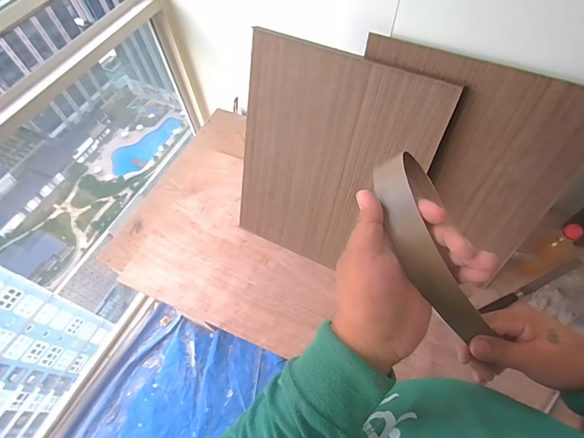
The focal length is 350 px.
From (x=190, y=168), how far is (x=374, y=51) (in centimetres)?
63.9

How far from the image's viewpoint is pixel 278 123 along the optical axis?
72.1 centimetres

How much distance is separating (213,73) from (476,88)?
900 millimetres

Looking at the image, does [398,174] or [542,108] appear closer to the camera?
[398,174]

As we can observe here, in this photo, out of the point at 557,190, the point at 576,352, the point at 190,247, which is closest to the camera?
the point at 576,352

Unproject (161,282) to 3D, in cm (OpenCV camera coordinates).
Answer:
(-31.2, 15.3, 85.2)

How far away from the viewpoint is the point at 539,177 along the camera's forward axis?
57.8 cm

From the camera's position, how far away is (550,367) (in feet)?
0.981

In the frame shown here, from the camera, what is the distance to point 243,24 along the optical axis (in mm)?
1031

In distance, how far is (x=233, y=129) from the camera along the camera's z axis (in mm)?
1101

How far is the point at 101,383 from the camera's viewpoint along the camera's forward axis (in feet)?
4.277

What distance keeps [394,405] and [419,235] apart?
0.550 feet

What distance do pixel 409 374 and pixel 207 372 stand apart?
0.852 m

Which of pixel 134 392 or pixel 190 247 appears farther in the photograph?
pixel 134 392

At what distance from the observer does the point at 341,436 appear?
0.827 ft

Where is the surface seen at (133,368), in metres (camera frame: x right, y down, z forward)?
(-0.591, 0.561, 1.322)

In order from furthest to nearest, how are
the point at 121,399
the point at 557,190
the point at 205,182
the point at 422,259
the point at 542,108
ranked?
the point at 121,399 > the point at 205,182 > the point at 557,190 > the point at 542,108 > the point at 422,259

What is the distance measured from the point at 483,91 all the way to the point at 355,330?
48.4 centimetres

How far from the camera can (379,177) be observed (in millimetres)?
301

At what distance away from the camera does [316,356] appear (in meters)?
0.260

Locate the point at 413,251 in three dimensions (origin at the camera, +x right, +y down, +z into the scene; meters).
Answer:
(0.096, 0.026, 0.272)

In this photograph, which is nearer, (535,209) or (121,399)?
(535,209)

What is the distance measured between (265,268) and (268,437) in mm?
604
